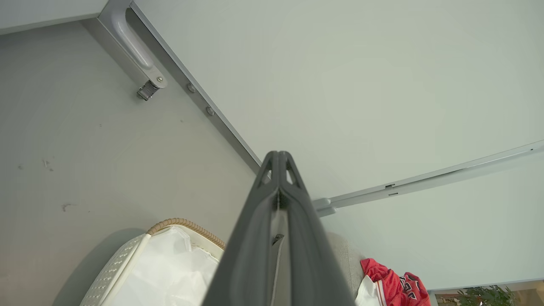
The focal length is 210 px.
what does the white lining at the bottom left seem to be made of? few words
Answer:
thin plastic or fabric
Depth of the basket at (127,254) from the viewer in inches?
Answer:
11 inches
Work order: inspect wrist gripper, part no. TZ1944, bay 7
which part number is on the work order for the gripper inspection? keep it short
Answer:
part no. TZ1944
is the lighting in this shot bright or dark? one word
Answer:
bright
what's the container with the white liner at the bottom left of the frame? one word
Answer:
basket
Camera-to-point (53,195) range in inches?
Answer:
12 inches
